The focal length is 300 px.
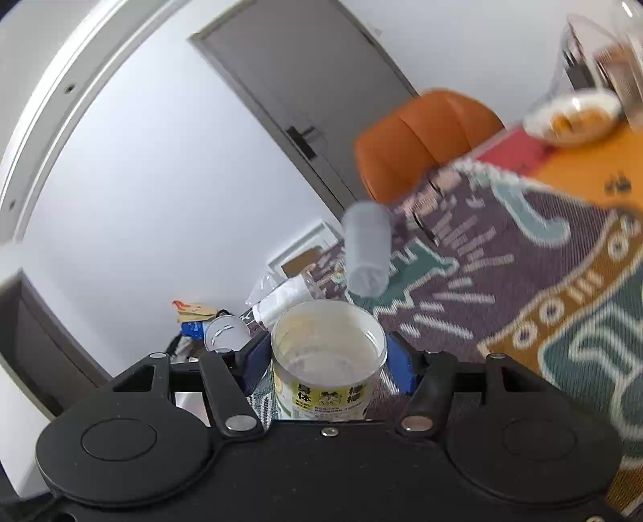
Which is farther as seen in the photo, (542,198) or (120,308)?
(120,308)

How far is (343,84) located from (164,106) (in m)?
1.12

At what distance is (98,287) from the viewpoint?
1.84 m

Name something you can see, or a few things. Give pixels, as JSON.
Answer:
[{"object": "cup", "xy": [328, 353]}]

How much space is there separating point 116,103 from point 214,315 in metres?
1.63

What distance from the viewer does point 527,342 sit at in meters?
0.18

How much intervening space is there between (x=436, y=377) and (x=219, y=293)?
203.7 cm

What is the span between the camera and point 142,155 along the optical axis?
5.124 feet

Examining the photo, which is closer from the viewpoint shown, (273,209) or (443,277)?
(443,277)

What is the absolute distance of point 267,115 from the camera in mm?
1555

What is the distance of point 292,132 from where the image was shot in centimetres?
160.3

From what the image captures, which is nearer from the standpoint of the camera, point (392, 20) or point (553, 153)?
point (553, 153)

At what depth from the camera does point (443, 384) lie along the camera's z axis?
74 millimetres

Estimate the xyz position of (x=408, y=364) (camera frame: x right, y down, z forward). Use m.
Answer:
(0.027, 0.034, 0.099)

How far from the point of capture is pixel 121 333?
2.00 meters

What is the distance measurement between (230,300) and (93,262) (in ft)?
3.80

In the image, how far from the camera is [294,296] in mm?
424

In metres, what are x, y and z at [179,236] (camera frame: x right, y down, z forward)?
(-0.986, -0.199, 1.778)
